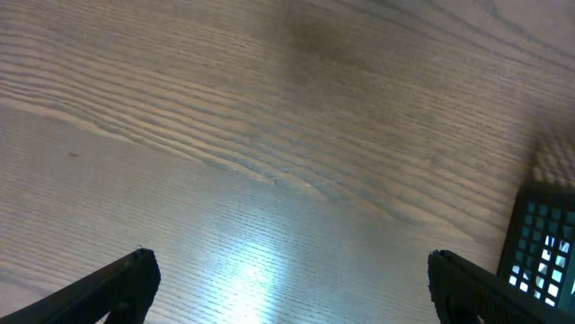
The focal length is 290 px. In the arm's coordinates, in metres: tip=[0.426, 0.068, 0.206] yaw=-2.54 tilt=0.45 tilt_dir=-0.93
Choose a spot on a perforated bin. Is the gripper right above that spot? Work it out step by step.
Perforated bin: at (535, 269)
Where the gripper would land: (292, 192)
Offset right in the image ~ 0.230 m
Offset up in the image ~ -0.067 m
Image right, in the arm's axes = (cos(yaw), sin(yaw)) = (cos(-2.54), sin(-2.54)) = (-0.824, -0.566)
Image up, in the arm's axes = (-sin(yaw), cos(yaw)) = (0.566, -0.824)
Move = offset right * image right + offset up * image up = 0.230 * (-0.824, -0.566) + (-0.067) * (0.566, -0.824) = (-0.227, -0.075) m
Target = tip + move = (0.426, 0.068) + (-0.227, -0.075) = (0.199, -0.007) m
Length of the move = sqrt((-0.227)**2 + (-0.075)**2) = 0.239 m
Lined up (within 0.02 m)? 0.239 >= 0.02, so no
